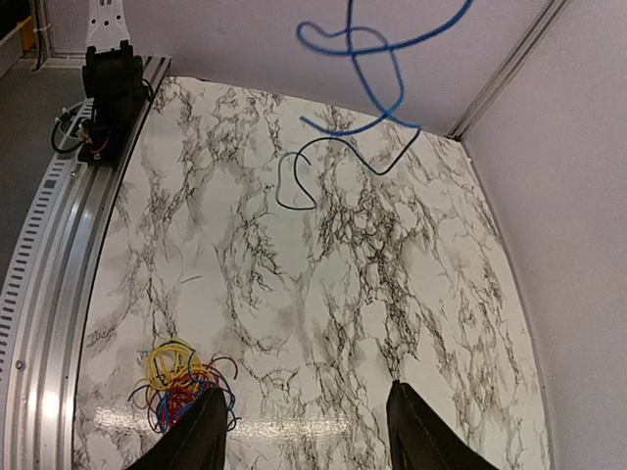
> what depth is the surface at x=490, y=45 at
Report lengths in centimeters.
Roughly 60.5 centimeters.
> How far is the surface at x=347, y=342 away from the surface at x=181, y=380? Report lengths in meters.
0.207 meters
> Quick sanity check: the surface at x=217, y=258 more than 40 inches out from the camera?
no
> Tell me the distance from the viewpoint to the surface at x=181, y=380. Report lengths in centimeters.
That's 32.5 centimeters.
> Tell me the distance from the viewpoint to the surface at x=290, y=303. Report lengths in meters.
Roughly 0.419 meters.
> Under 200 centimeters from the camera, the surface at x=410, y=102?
yes
